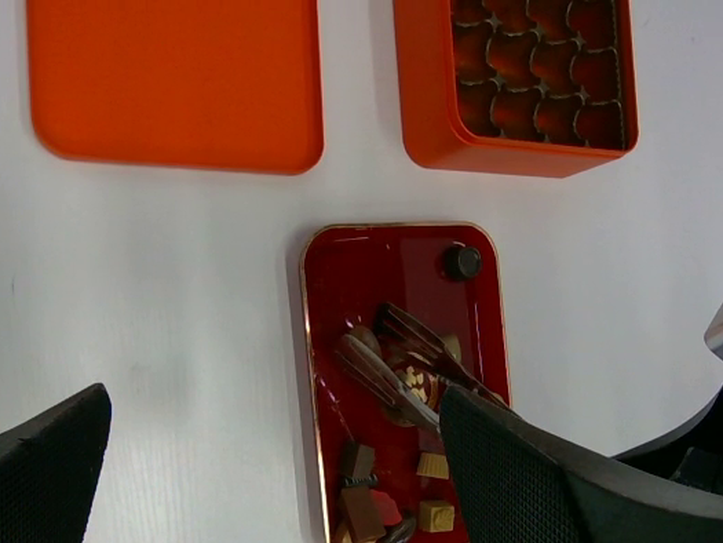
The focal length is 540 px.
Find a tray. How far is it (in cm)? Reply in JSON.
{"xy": [192, 83], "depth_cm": 34.7}
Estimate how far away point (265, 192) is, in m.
0.366
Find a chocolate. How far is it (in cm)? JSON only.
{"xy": [357, 460], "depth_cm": 36.3}
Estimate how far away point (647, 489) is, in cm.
7.9
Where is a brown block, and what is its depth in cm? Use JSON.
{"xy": [437, 513], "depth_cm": 39.1}
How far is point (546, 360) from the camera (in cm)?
45.6
